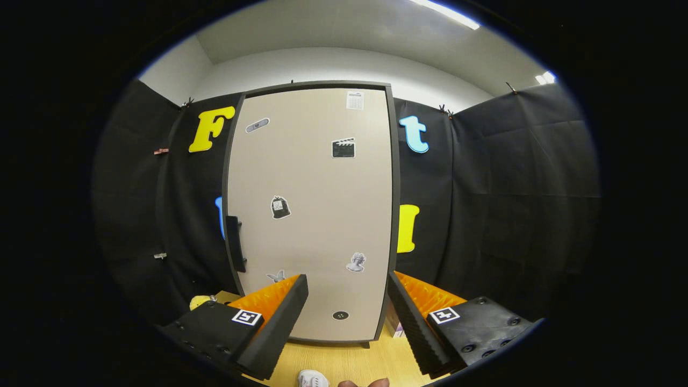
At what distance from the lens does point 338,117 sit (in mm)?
354

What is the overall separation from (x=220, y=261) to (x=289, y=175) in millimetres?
780

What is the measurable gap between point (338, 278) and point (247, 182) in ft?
1.054

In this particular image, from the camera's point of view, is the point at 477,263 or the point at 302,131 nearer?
the point at 302,131

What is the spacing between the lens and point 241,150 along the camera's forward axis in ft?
1.146

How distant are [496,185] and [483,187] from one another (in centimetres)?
9.0

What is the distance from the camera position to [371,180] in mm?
357

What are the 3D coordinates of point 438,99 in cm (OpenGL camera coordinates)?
(65.5, 83.4, -93.7)

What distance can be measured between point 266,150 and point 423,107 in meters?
1.018

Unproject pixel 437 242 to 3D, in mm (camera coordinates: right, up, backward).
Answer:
(534, -286, -920)

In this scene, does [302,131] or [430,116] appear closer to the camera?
[302,131]

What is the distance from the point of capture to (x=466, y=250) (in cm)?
79.9

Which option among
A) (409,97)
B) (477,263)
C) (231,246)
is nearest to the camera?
(231,246)

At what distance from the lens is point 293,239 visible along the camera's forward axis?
0.355 m

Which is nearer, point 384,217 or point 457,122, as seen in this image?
point 384,217

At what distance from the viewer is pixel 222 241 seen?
720 mm

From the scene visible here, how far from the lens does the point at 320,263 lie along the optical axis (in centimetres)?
35.7

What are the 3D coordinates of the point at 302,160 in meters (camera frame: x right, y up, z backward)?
(-0.093, 0.096, -0.353)

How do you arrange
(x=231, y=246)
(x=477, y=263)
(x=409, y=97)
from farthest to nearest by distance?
1. (x=409, y=97)
2. (x=477, y=263)
3. (x=231, y=246)

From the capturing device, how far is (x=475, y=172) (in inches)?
30.97

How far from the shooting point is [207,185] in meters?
0.728

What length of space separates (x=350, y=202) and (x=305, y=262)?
0.587 ft

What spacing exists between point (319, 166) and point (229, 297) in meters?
0.933
